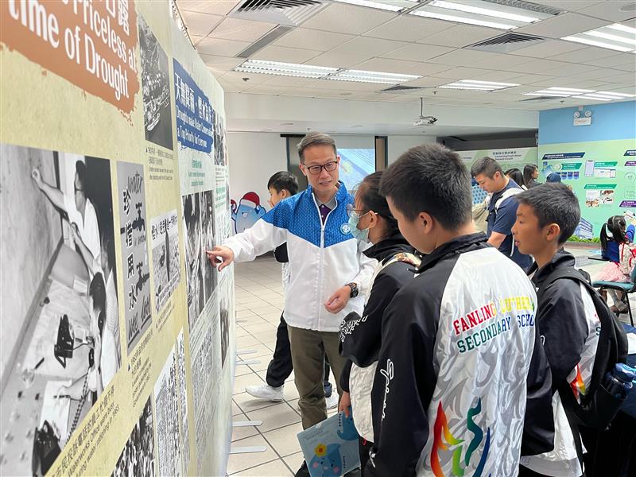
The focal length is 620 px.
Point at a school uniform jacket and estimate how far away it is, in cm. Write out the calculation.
Pixel: (370, 327)
Endpoints: (358, 432), (394, 234)
Span in the image = √((394 - 358)² + (432 - 234)²) = 201 px
True span ≈ 72.7 cm
Depth = focal length · true span / span in the image = 620 · 72.7 / 201 = 224.2 cm
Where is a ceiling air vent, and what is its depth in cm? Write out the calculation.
Pixel: (506, 43)
Endpoints: (467, 47), (544, 39)
Span in the image = √((544 - 467)² + (47 - 39)²) = 77 px
True span ≈ 60.6 cm
Depth = focal length · true span / span in the image = 620 · 60.6 / 77 = 487.9 cm
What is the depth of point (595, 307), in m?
2.362
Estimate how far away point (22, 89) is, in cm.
157.9
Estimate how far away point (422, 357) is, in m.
2.008
